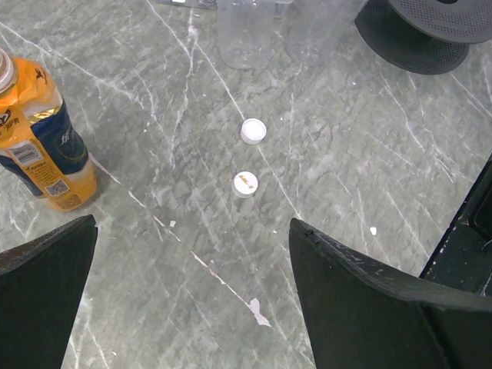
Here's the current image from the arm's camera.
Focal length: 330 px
If someone said the white cap seen at (245, 181) is to the right of the bottle seen at (3, 100) in this photo, would they be right?
1. no
2. yes
Answer:
2
If image x increased to the left instead, would the x of the bottle seen at (3, 100) minus the x of the white cap seen at (245, 181) be positive or negative?
1. positive
2. negative
Answer:
1
Would a camera move just long enough to touch the bottle seen at (3, 100) be too short to touch the white cap seen at (245, 181)?
1. yes
2. no
Answer:
1
